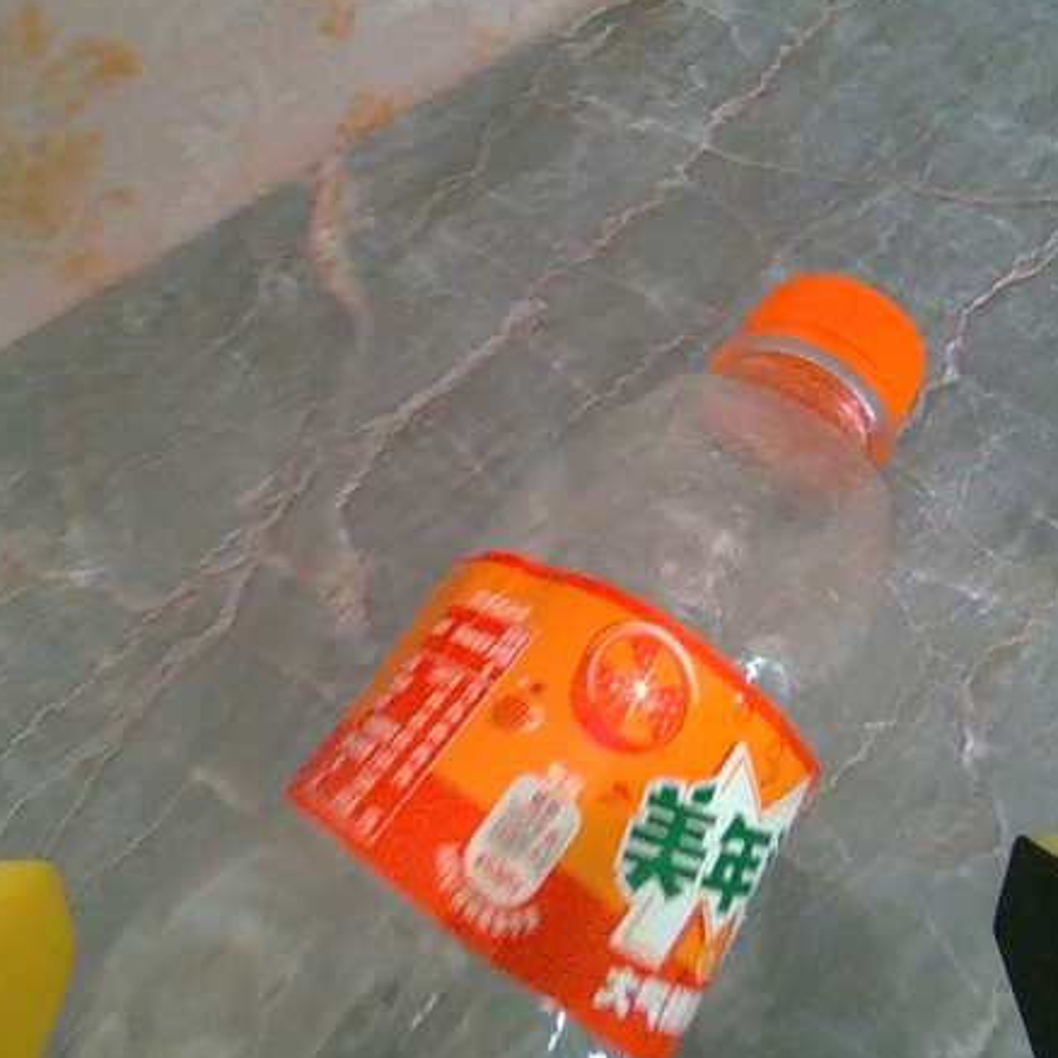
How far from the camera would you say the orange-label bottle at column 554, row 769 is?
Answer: Roughly 10.1 centimetres.
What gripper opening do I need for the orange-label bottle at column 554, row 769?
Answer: Roughly 5.3 centimetres.
